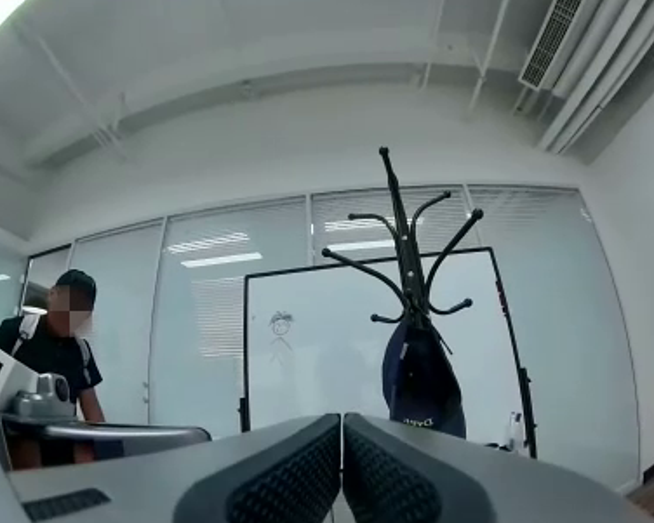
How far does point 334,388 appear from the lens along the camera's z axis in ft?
3.25

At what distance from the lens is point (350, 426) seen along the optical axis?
90 mm

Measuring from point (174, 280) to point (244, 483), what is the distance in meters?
1.90

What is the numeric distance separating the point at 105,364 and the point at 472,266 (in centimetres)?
239.1

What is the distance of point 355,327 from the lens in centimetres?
107.7

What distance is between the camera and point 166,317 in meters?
1.56

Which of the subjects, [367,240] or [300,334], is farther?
[367,240]

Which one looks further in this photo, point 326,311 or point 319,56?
point 319,56

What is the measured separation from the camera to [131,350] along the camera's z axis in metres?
1.51

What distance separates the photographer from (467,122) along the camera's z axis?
196.0 cm

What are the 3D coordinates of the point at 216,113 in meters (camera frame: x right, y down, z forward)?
(-1.051, -1.413, 2.288)

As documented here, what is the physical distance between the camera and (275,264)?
162.1cm

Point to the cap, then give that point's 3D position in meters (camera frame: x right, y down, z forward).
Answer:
[423, 384], at (0.185, 0.237, 0.451)

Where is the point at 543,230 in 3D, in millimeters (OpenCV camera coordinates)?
(1560, -265, 1567)

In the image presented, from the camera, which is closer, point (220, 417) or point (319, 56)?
point (220, 417)

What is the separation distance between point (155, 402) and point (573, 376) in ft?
8.78

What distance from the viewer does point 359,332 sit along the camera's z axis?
106.6cm

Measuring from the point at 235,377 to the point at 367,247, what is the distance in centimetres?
109.5
